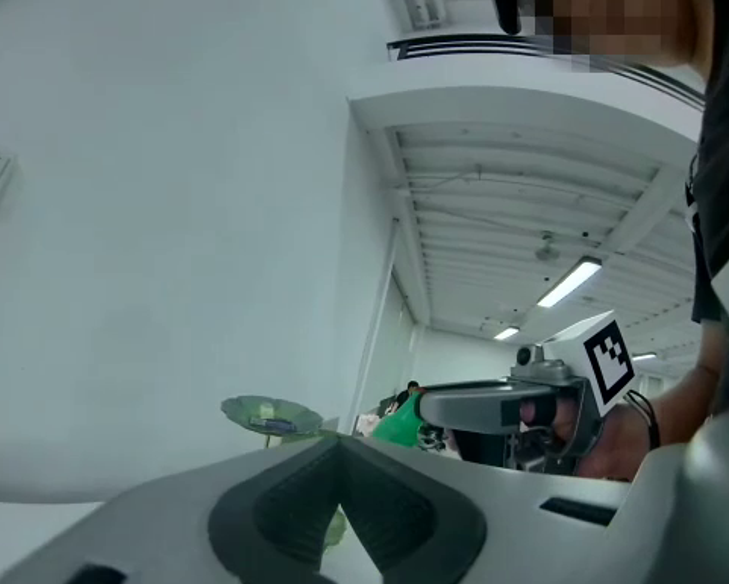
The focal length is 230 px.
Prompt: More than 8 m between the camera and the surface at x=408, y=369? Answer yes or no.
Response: no

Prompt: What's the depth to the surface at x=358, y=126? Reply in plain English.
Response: It's roughly 1.24 m from the lens.

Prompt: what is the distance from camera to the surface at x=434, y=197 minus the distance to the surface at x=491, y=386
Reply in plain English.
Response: By about 1.85 m.

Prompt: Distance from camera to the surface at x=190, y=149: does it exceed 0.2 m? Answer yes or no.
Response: yes

